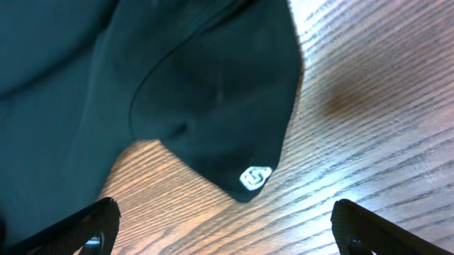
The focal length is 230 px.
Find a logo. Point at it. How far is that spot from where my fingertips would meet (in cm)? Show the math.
Where the fingertips would meet: pixel (224, 210), depth ≈ 9.5 cm
Logo: pixel (256, 174), depth ≈ 16.1 cm
Ahead = object depth − fingertip depth = 16.1 − 9.5 = 6.6 cm
Right of the fingertips ≈ 2.2 cm
Down from the fingertips ≈ -0.1 cm
Total distance = √(ahead² + right² + down²) = √(6.6² + 2.2² + (-0.1)²) = 7.0 cm
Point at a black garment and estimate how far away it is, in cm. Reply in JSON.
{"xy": [174, 71], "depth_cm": 16.0}
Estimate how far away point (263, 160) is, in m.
0.157
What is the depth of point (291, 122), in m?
0.143
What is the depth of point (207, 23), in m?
0.139
